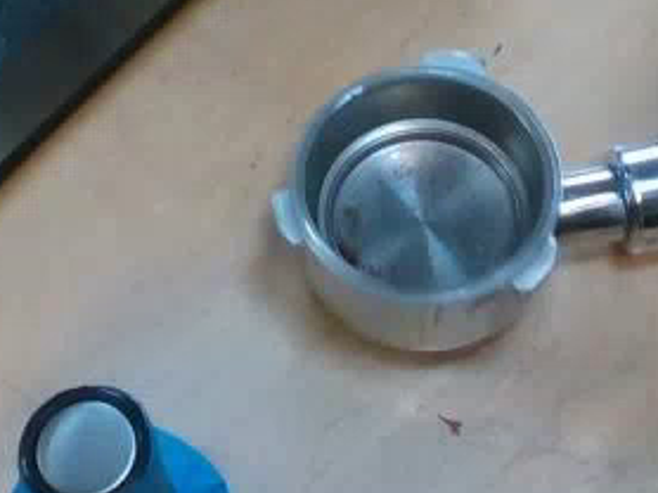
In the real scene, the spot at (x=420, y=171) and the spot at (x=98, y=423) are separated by 4 in, point to point.
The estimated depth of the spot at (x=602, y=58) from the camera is 15 in.
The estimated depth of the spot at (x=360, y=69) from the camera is 15 in.
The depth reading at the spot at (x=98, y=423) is 10 in.
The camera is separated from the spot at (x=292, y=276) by 14 in.
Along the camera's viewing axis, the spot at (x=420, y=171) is 13 in out.
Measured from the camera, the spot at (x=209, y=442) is 13 in away.
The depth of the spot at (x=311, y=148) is 13 in.
